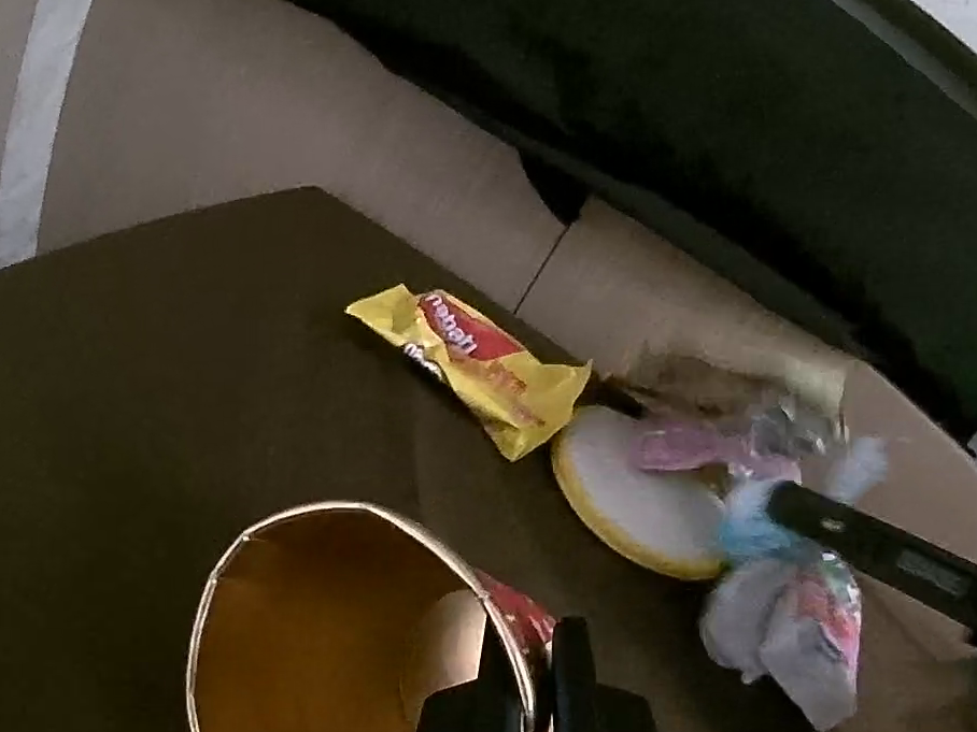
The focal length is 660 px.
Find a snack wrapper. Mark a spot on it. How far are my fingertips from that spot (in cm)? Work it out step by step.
Where the fingertips would meet: pixel (527, 632), depth ≈ 13.1 cm
Snack wrapper: pixel (518, 396), depth ≈ 30.7 cm
Forward = object depth - fingertip depth = 30.7 - 13.1 = 17.6 cm
Right of the fingertips ≈ -0.5 cm
Down from the fingertips ≈ -6.4 cm
Total distance = √(forward² + right² + down²) = √(17.6² + (-0.5)² + (-6.4)²) = 18.7 cm
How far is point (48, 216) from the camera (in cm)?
50.7
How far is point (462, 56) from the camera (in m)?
0.32
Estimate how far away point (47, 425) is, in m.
0.17
